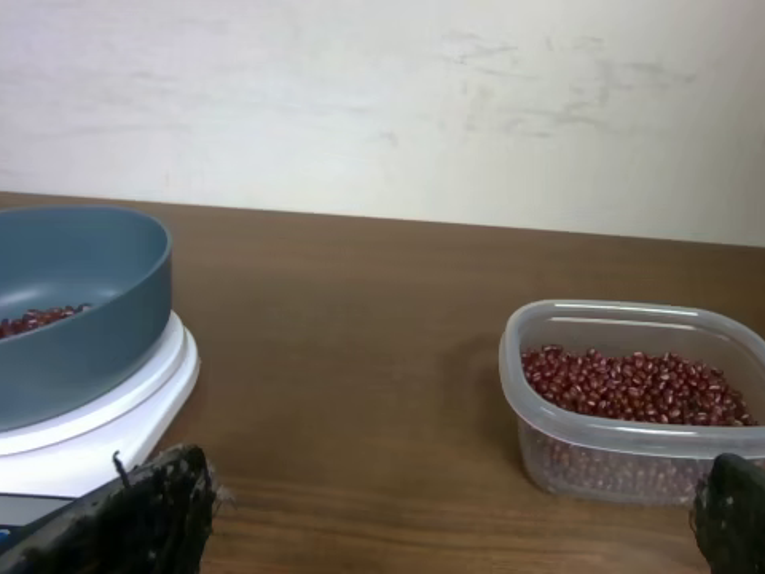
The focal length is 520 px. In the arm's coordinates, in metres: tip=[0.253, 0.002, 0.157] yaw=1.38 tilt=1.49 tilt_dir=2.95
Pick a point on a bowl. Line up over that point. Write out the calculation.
Bowl: pixel (47, 257)
Where the gripper would land: below the image
Error right in the image: about -0.280 m
Error up in the image: about 0.245 m
Image right, in the arm's axes = (cos(yaw), sin(yaw)) = (cos(1.38), sin(1.38)) = (0.190, 0.982)
Image up, in the arm's axes = (-sin(yaw), cos(yaw)) = (-0.982, 0.190)
Move = error right * image right + error up * image up = -0.280 * (0.190, 0.982) + 0.245 * (-0.982, 0.190) = (-0.294, -0.228) m
New position = tip + move = (0.253, 0.002) + (-0.294, -0.228) = (-0.041, -0.226) m
Distance to move = sqrt((-0.294)^2 + (-0.228)^2) = 0.372 m
Lined up to begin with (within 0.02 m)? 0.372 >= 0.02, so no
